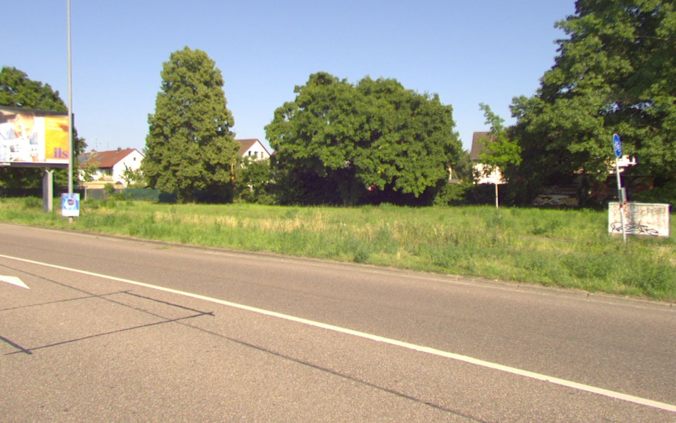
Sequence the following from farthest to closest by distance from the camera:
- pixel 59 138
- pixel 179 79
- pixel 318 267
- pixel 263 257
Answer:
pixel 179 79 → pixel 59 138 → pixel 263 257 → pixel 318 267

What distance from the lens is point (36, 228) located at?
2049cm

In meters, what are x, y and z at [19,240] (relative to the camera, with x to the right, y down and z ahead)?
(-10.26, 0.89, 16.48)

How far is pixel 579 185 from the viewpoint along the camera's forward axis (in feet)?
148

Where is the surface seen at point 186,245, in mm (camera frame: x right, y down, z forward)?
(-4140, 892, 14207)

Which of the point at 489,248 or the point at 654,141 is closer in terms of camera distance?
the point at 489,248

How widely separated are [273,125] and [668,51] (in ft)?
88.4

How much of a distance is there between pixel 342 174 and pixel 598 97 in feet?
64.1

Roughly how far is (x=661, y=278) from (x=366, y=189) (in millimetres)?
36555

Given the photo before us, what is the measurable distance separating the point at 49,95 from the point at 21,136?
1546 inches

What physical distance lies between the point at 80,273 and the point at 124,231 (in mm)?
8267

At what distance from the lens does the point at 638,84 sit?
3221 centimetres

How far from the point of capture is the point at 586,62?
34.1 meters

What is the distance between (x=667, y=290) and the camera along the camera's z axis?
7.65 meters

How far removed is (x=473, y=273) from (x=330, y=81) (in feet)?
118

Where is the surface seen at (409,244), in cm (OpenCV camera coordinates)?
(178, 81, 1343)

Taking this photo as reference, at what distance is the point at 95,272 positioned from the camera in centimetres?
973

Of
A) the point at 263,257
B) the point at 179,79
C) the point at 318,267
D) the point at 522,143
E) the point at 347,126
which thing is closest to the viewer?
the point at 318,267

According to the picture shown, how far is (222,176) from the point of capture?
4922 centimetres

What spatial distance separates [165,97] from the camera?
162ft

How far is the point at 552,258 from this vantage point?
9.61 metres

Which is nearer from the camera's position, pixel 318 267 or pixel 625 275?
pixel 625 275

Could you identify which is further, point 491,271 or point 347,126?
point 347,126
